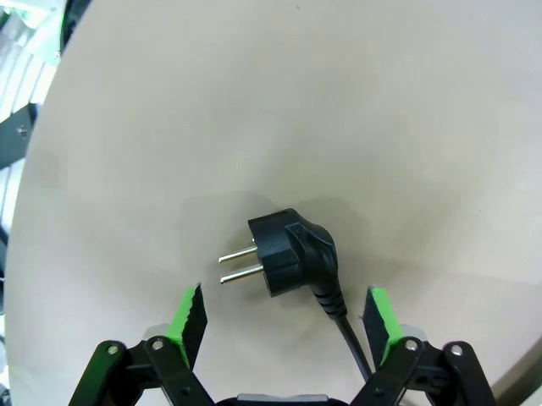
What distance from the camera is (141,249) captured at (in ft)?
0.53

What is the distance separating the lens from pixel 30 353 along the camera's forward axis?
210mm

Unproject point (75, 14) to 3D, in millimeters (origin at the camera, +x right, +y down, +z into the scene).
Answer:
(-193, -192, 210)

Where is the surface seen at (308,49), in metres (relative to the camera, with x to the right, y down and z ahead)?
(0.017, -0.073, 0.126)

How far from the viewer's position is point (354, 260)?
6.11 inches

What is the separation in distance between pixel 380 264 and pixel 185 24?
0.516 ft

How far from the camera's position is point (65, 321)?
18.6 centimetres

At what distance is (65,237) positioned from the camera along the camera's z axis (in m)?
0.16

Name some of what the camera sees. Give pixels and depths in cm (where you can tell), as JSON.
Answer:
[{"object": "cable", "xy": [292, 254]}, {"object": "tabletop", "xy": [254, 101], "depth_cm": 13.4}]

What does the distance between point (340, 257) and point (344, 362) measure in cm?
7.7

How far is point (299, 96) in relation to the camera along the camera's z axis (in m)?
0.13

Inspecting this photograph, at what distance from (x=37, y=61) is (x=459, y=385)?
45.6 cm

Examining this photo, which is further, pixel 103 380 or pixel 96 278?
pixel 96 278

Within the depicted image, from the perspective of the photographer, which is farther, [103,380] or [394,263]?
[394,263]

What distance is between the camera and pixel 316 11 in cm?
12.0

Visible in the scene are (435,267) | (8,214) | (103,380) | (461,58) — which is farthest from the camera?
(8,214)

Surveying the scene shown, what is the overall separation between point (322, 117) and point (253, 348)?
14.0 centimetres

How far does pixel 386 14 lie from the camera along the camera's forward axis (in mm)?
117
